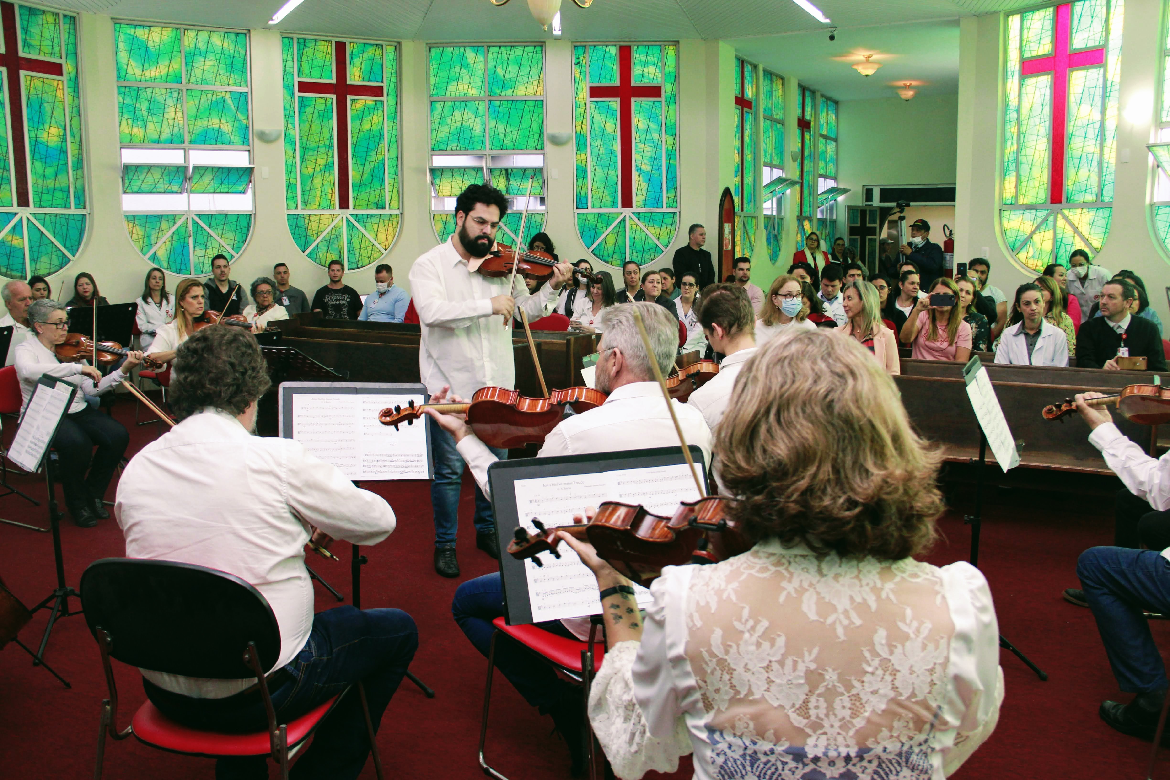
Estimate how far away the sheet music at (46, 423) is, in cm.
331.2
